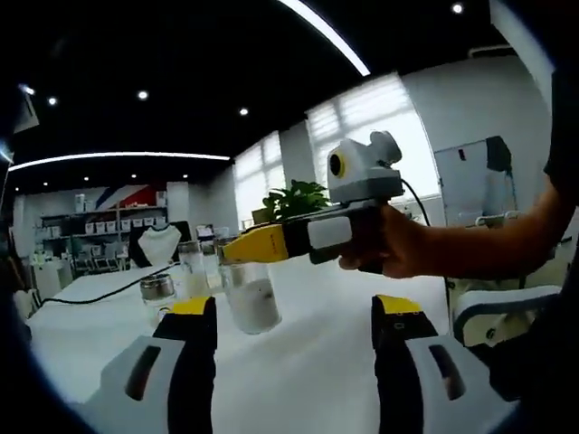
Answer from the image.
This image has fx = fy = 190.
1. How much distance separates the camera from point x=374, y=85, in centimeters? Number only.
208.3
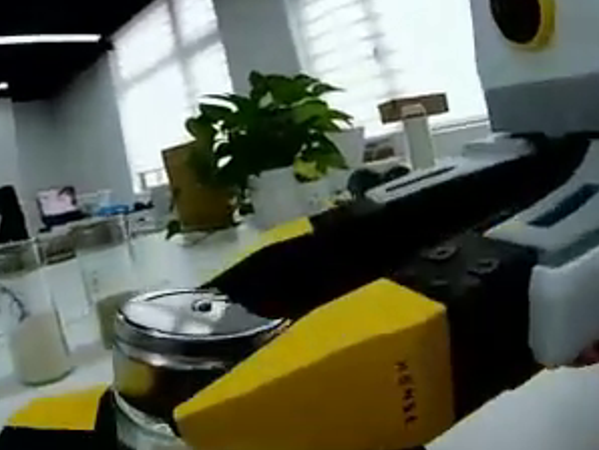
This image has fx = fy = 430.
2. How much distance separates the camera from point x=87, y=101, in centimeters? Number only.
433.9
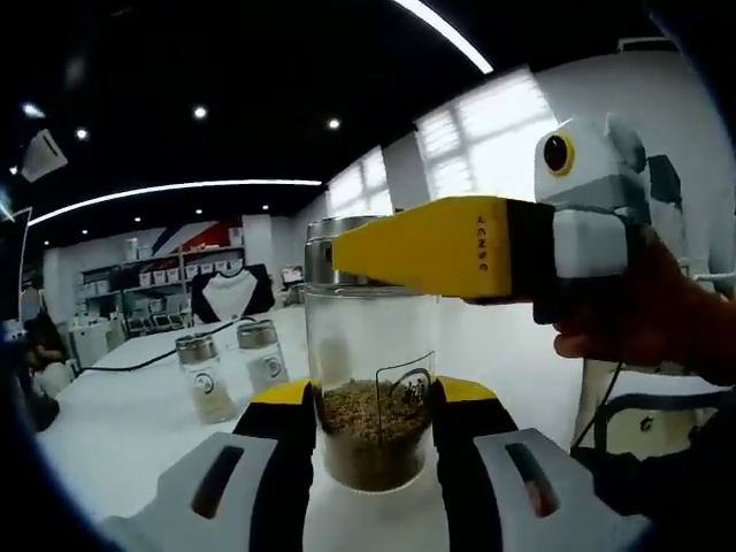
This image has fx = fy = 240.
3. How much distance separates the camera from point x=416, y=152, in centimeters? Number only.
271.3
